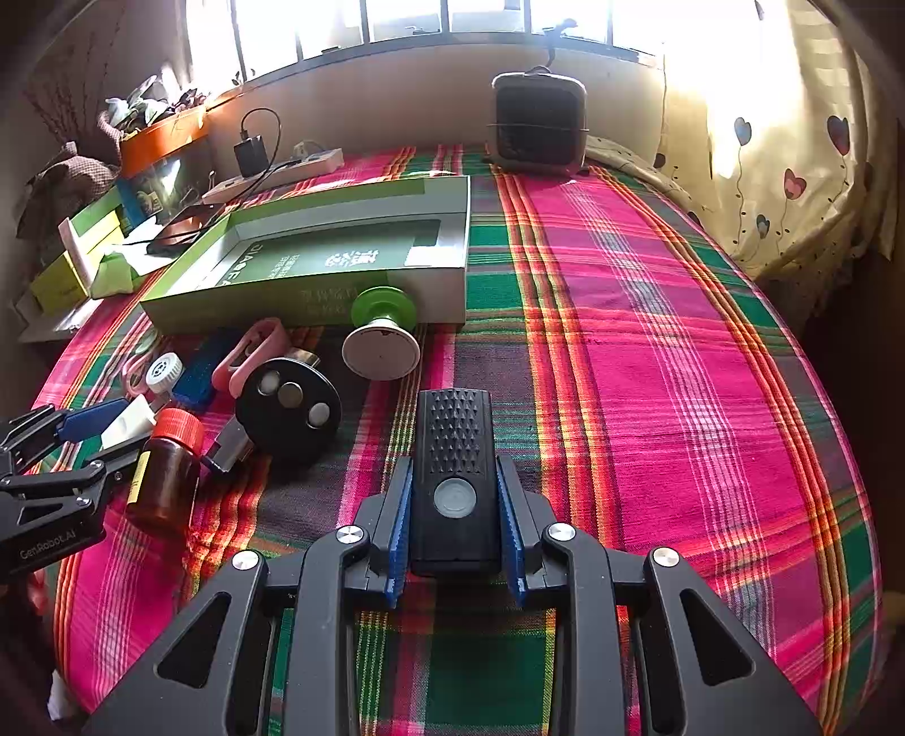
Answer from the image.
Which side of the black remote is the midpoint between the brown bottle at x=164, y=481 and the black remote, left or right?
[A] left
[B] right
[A] left

To push the green-and-white spool toward the brown bottle at x=164, y=481, which side of the green-and-white spool does my hand go on, left or right, from the camera's view?
[A] right
[B] left
[A] right

Would an on-camera flash light the black remote less strongly than the green-and-white spool?
[A] yes
[B] no
[B] no

Scanning the photo from top to bottom, which of the green-and-white spool or the brown bottle at x=164, y=481 would you reach last?
[A] the brown bottle
[B] the green-and-white spool
[A] the brown bottle

